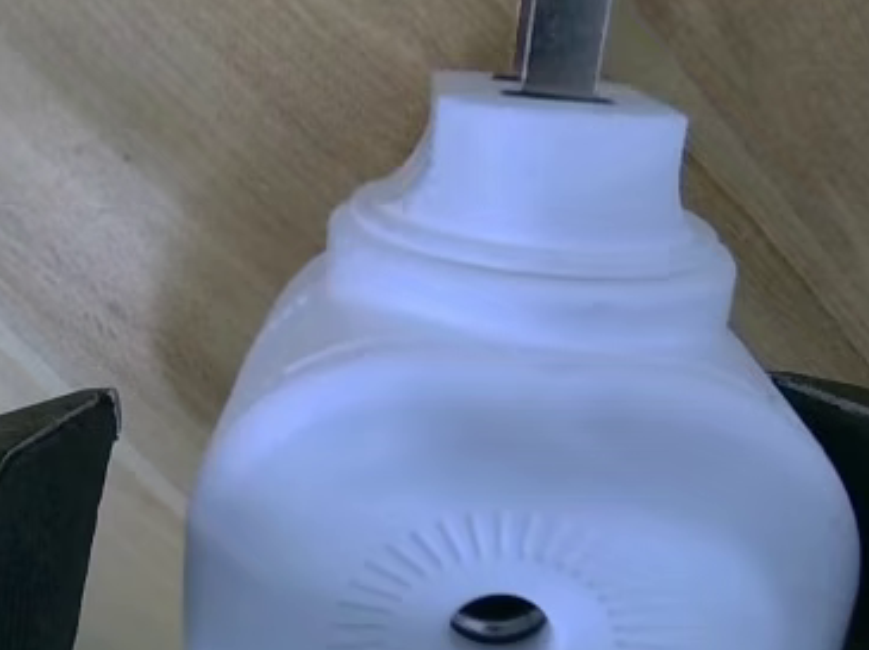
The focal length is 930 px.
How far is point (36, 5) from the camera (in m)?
0.10
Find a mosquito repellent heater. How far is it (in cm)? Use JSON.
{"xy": [522, 615], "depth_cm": 8.0}
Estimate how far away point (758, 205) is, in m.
0.11
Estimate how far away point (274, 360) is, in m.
0.08
